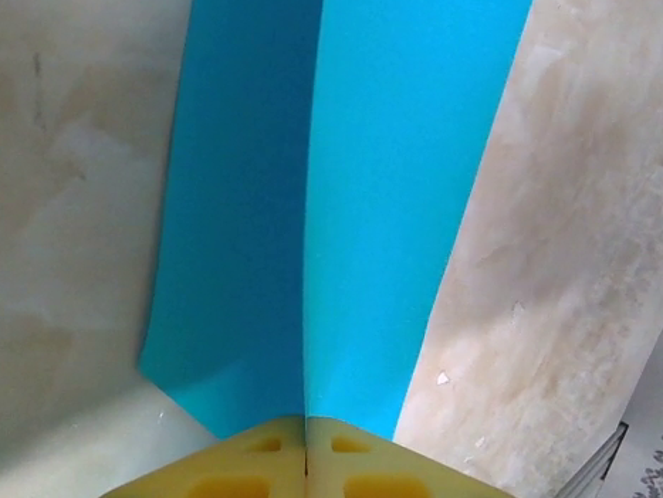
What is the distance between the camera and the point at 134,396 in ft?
0.318

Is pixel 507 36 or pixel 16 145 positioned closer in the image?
pixel 16 145

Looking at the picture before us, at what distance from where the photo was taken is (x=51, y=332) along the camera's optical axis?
0.081 m

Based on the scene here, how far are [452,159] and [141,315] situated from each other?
79 mm

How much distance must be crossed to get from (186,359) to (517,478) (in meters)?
0.320

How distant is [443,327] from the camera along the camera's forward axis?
0.599 ft

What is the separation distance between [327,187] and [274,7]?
0.033 m

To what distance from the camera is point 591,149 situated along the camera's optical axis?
0.225 meters

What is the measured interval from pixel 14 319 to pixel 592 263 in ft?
0.912

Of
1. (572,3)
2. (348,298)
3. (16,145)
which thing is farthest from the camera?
(572,3)

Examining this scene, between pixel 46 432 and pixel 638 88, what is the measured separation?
25.2cm

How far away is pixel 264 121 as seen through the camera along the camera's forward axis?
0.254 ft

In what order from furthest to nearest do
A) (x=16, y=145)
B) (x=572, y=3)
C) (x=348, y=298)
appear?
(x=572, y=3), (x=348, y=298), (x=16, y=145)

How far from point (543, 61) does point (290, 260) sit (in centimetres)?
12.1

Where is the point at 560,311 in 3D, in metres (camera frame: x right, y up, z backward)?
(0.111, -0.030, -0.278)

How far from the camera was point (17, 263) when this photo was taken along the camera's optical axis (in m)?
0.073

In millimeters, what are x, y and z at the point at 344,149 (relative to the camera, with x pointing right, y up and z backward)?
(2, 18, -99)

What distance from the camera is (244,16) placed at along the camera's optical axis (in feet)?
0.244

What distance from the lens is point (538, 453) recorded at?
36.6 cm

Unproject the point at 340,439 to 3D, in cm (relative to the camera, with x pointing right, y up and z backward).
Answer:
(0.1, -2.8, -8.3)

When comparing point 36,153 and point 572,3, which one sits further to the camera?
point 572,3

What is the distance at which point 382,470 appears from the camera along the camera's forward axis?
73 mm

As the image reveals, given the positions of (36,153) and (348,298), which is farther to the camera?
(348,298)
